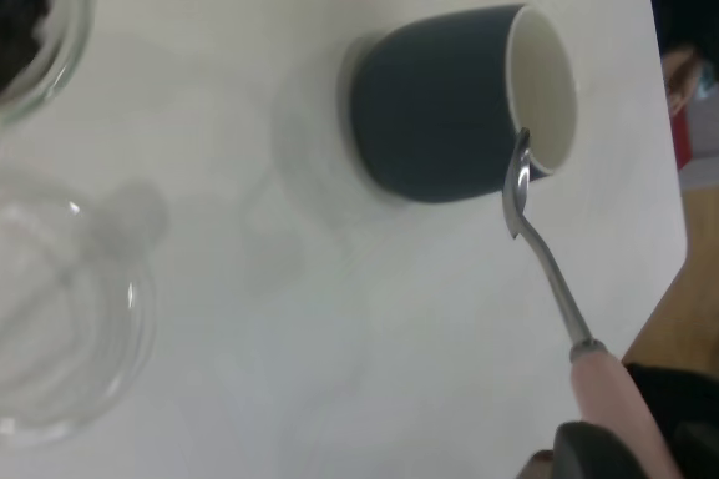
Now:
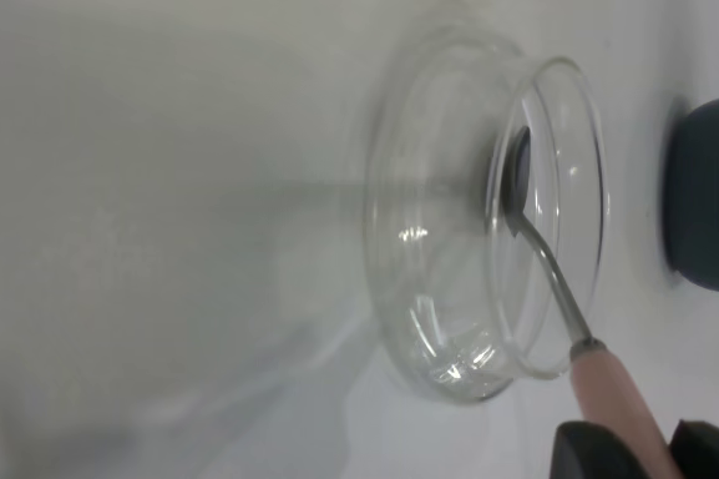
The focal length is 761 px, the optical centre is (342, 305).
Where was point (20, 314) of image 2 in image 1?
out of view
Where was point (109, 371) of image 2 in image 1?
out of view
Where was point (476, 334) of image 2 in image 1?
[87, 383]
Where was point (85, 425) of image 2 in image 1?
out of view
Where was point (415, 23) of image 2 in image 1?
out of view
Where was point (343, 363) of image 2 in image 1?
out of view
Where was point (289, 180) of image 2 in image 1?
out of view
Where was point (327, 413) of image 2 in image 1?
out of view
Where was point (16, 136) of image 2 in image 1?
out of view
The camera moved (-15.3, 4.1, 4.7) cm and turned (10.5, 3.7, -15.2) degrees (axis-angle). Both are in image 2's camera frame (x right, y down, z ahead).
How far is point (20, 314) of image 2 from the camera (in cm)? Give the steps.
Match in image 1: out of view, so can't triangulate
Estimated depth ≈ 10.1 cm
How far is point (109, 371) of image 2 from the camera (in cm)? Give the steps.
Match in image 1: out of view, so can't triangulate
Estimated depth ≈ 11.3 cm
